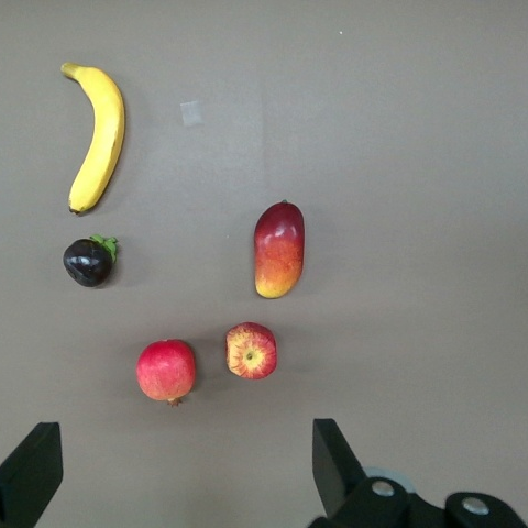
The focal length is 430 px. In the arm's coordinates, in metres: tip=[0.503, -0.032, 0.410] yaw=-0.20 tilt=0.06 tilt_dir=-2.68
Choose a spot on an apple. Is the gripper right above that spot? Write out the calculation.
Apple: pixel (251, 345)
Going straight down, the gripper lands at: (223, 276)
Error right in the image ≈ 0.034 m
Error up in the image ≈ -0.077 m
Image right, in the arm's axes = (cos(yaw), sin(yaw)) = (cos(-0.20), sin(-0.20)) = (0.980, -0.199)
Image up, in the arm's axes = (-sin(yaw), cos(yaw)) = (0.199, 0.980)
Move = error right · image right + error up · image up = 0.034 · (0.980, -0.199) + (-0.077) · (0.199, 0.980) = (0.018, -0.082) m
Goal = tip + move = (0.503, -0.032) + (0.018, -0.082) = (0.521, -0.114) m
Distance to move = √(0.018² + (-0.082)²) = 0.084 m
Lined up (within 0.02 m)? 0.084 ≥ 0.02, so no
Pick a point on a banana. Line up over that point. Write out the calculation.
Banana: pixel (92, 178)
Going straight down, the gripper lands at: (223, 276)
Error right in the image ≈ -0.159 m
Error up in the image ≈ 0.132 m
Image right, in the arm's axes = (cos(yaw), sin(yaw)) = (cos(-0.20), sin(-0.20)) = (0.980, -0.199)
Image up, in the arm's axes = (-sin(yaw), cos(yaw)) = (0.199, 0.980)
Move = error right · image right + error up · image up = -0.159 · (0.980, -0.199) + 0.132 · (0.199, 0.980) = (-0.130, 0.161) m
Goal = tip + move = (0.503, -0.032) + (-0.130, 0.161) = (0.373, 0.129) m
Distance to move = √((-0.130)² + 0.161²) = 0.207 m
Lined up before the move (within 0.02 m)? 0.207 ≥ 0.02, so no
